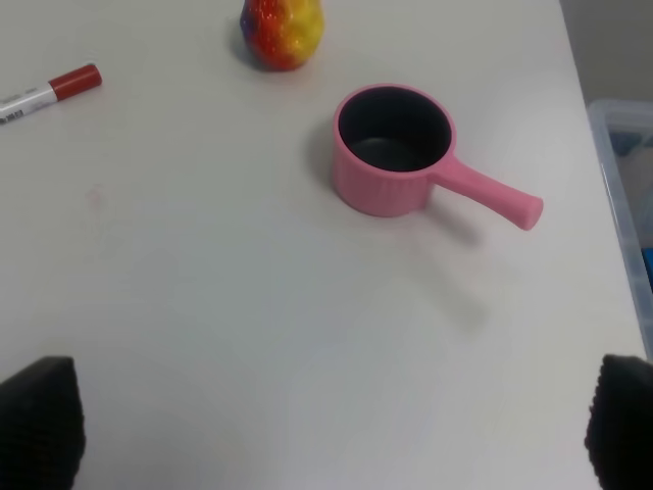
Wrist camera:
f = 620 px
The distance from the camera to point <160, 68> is 0.527 metres.
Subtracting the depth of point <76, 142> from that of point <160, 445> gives -0.117 metres.
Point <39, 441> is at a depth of 0.101 metres.
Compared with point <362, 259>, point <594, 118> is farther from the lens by 0.090 metres.
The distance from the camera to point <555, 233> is 0.471 metres.
